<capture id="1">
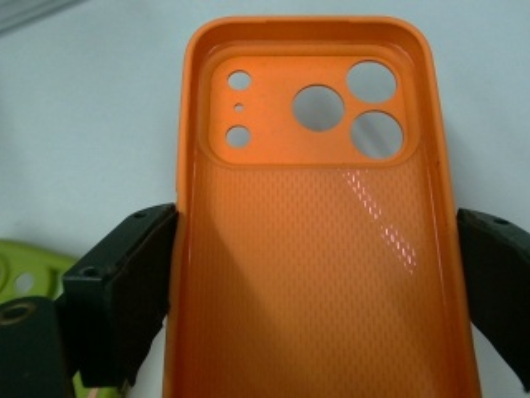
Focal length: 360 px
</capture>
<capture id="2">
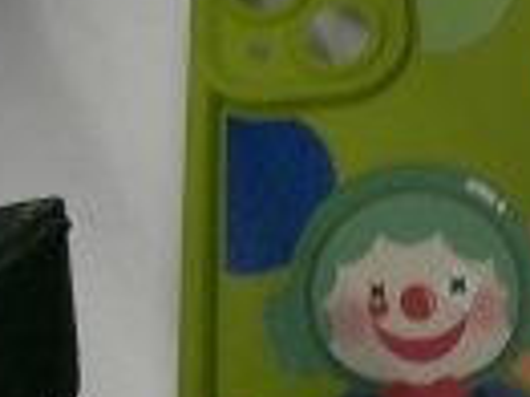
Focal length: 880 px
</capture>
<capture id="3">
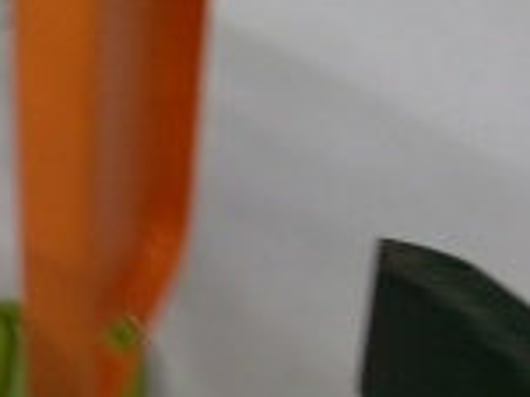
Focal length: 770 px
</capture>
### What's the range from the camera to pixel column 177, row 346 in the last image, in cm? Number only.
21

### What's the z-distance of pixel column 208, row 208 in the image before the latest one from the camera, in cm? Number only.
15

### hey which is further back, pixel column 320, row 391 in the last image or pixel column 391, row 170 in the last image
pixel column 391, row 170 in the last image

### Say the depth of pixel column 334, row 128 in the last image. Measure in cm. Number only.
28

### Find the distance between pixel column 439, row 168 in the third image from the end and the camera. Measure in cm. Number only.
9

